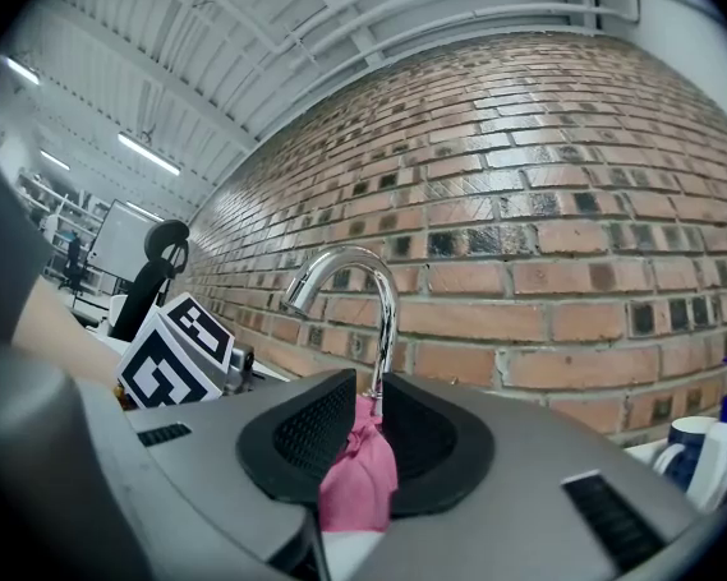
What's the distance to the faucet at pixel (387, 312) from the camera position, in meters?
0.227 m
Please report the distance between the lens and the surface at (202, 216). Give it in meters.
1.983 m
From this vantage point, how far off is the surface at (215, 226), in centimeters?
124.1 cm
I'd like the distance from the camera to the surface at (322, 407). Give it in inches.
3.1 in
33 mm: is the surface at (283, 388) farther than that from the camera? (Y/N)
Y
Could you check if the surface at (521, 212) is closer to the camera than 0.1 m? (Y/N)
N
